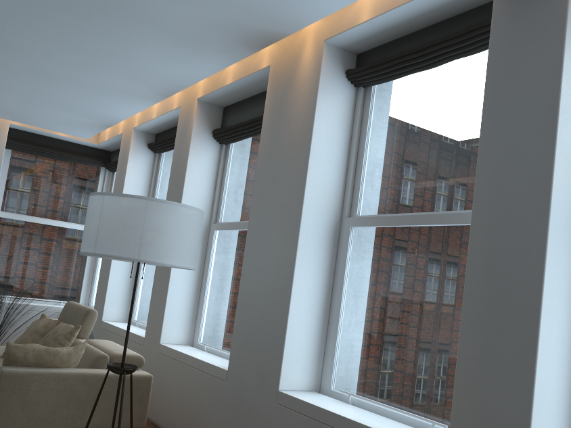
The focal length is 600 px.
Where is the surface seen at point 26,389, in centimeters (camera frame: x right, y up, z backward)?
(-165, -111, -382)

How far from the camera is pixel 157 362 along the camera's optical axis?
544 cm

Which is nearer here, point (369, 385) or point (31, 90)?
point (369, 385)

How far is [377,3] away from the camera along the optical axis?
3631 millimetres

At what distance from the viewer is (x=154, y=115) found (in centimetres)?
674

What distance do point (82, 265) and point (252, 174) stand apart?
4.45 m

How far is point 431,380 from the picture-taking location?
3.18 m

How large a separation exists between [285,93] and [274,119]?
0.21 metres

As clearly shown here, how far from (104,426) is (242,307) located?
123 centimetres

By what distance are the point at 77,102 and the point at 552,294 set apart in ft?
17.9

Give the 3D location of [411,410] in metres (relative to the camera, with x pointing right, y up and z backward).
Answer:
(0.69, -1.08, -3.25)

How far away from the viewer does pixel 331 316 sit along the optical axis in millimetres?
3981

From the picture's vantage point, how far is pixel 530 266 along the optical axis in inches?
95.6

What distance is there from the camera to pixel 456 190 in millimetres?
3329

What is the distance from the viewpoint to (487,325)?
255 cm

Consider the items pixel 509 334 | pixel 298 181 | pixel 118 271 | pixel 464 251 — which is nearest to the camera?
pixel 509 334

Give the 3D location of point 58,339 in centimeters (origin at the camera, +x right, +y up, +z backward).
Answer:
(-179, -99, -475)

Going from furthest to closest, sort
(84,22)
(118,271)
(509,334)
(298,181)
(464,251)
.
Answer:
(118,271), (84,22), (298,181), (464,251), (509,334)

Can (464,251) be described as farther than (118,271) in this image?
No

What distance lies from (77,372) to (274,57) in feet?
8.77

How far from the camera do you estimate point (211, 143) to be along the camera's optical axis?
19.2 feet

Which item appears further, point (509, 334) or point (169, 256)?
point (169, 256)

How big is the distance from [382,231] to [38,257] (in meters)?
6.24
